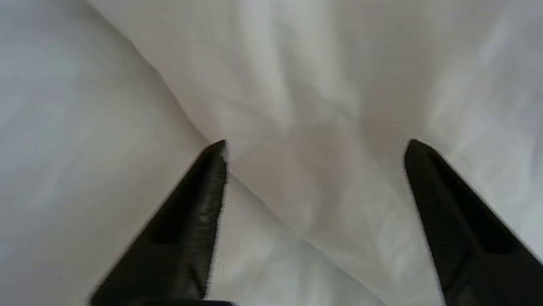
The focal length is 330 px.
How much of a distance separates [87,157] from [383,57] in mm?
120

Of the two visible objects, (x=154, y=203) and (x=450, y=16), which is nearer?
(x=450, y=16)

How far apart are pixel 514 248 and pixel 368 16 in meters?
0.089

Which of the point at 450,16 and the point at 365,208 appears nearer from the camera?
the point at 450,16

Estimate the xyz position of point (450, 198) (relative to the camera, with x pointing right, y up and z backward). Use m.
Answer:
(0.048, -0.012, -0.085)

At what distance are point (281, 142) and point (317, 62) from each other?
3.6 cm

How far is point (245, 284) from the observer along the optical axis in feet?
0.477

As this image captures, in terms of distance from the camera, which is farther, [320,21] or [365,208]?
[365,208]

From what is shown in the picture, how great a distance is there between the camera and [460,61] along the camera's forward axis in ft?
0.385

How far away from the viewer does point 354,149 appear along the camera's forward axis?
0.135 meters

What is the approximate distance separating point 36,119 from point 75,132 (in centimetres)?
1.3

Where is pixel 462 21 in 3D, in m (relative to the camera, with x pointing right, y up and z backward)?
(0.068, 0.046, -0.114)

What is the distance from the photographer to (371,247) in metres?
0.142

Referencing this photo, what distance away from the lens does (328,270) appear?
167 mm

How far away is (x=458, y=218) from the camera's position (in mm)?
79

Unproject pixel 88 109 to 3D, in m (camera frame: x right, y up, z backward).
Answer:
(-0.073, 0.017, -0.135)

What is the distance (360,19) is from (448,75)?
0.039 m

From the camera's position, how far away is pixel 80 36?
0.463 feet

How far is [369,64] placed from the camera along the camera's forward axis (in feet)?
0.414

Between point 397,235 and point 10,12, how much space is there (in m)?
0.180

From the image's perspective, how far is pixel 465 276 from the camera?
73 millimetres
